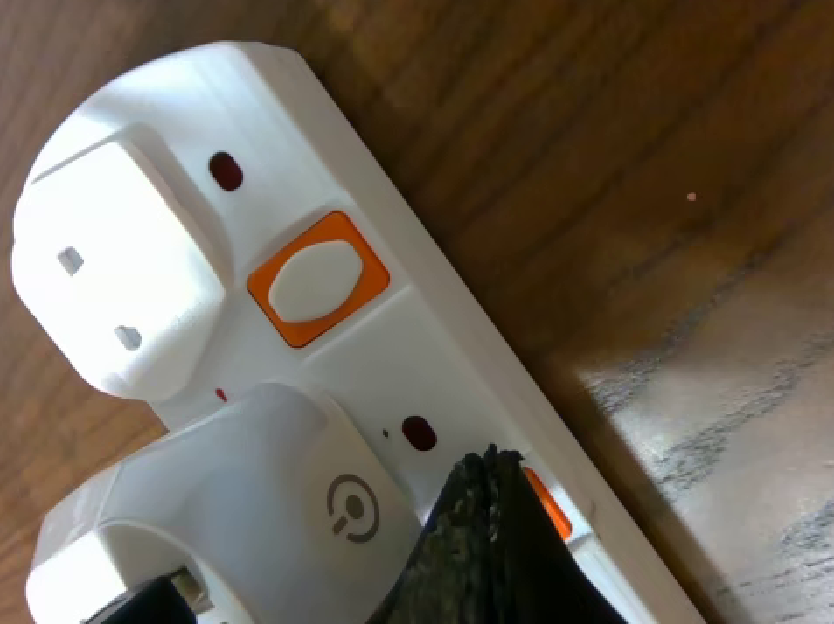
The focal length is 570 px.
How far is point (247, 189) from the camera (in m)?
0.093
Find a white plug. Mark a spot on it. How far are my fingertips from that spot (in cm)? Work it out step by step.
Where the fingertips would meet: at (458, 515), depth: about 9.5 cm
White plug: at (118, 280), depth: about 10.2 cm
Forward = object depth - fingertip depth = 10.2 - 9.5 = 0.7 cm
Right of the fingertips: about -6.2 cm
Down from the fingertips: about -4.0 cm
Distance = sqrt(forward^2 + right^2 + down^2) = sqrt(0.7^2 + (-6.2)^2 + (-4.0)^2) = 7.4 cm
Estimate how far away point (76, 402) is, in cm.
16.8
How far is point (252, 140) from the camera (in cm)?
9.2
